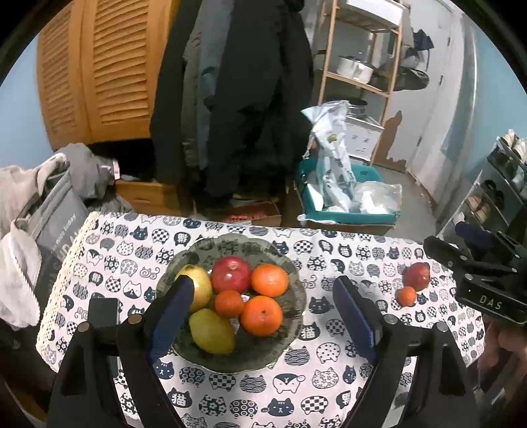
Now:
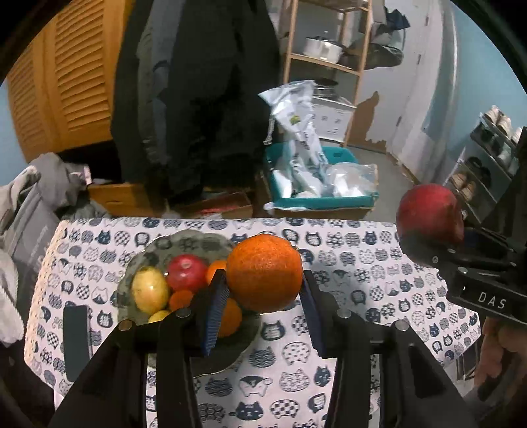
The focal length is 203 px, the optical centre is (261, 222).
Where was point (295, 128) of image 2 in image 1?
[332, 146]
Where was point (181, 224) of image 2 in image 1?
[224, 227]
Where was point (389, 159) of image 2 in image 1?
[408, 178]
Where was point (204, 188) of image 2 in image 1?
[233, 195]
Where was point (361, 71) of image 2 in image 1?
[390, 93]
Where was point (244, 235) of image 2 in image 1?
[283, 243]
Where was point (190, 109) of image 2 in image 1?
[236, 118]
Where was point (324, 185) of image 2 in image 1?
[352, 202]
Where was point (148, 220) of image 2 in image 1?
[188, 220]
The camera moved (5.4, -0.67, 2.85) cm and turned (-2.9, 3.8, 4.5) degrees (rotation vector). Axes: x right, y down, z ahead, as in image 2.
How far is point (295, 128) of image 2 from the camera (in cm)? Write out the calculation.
In image 1: (332, 146)
Lens distortion: too large to triangulate
Depth by eye ≈ 47.4 cm
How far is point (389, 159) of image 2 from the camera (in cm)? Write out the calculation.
In image 1: (408, 178)
Lens distortion: too large to triangulate
Depth by eye ≈ 161.2 cm
